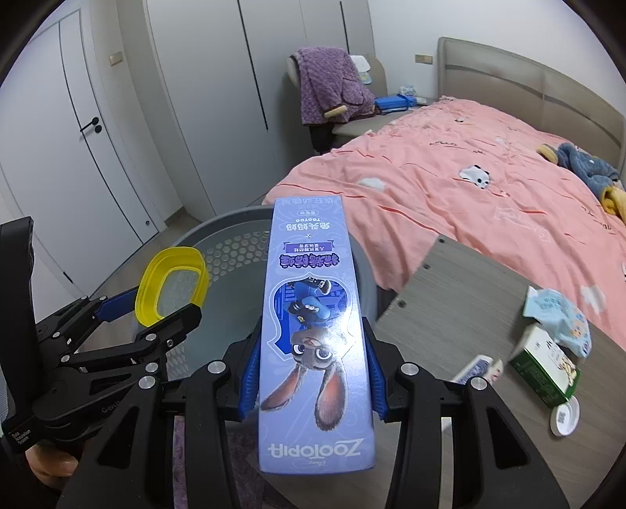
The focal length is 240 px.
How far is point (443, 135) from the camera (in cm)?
71.2
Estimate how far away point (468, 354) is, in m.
0.17
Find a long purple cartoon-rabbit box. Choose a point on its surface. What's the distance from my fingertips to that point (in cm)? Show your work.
Where the fingertips would meet: at (316, 328), depth ≈ 12.9 cm
Long purple cartoon-rabbit box: at (316, 426), depth ≈ 7.3 cm
Forward = object depth − fingertip depth = 7.3 − 12.9 = -5.6 cm
Right of the fingertips ≈ 0.0 cm
Down from the fingertips ≈ 2.3 cm
Distance = √(forward² + right² + down²) = √((-5.6)² + 0.0² + 2.3²) = 6.1 cm
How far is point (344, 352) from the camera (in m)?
0.09
